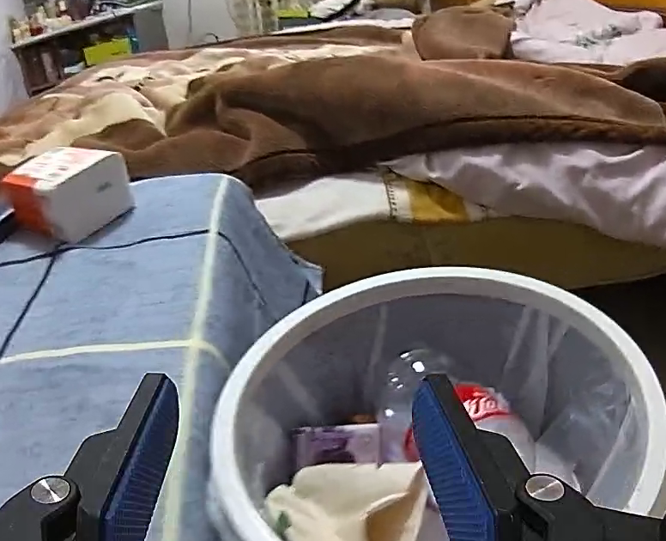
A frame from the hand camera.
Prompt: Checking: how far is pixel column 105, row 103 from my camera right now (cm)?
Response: approx. 91.5 cm

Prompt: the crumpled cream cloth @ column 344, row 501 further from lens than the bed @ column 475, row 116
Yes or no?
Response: no

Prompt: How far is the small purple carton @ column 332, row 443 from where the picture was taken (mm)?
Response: approx. 310 mm

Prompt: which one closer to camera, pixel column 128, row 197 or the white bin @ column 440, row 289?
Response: the white bin @ column 440, row 289

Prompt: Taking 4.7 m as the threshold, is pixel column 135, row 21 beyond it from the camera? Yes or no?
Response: no

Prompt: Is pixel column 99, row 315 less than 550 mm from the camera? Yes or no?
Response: yes

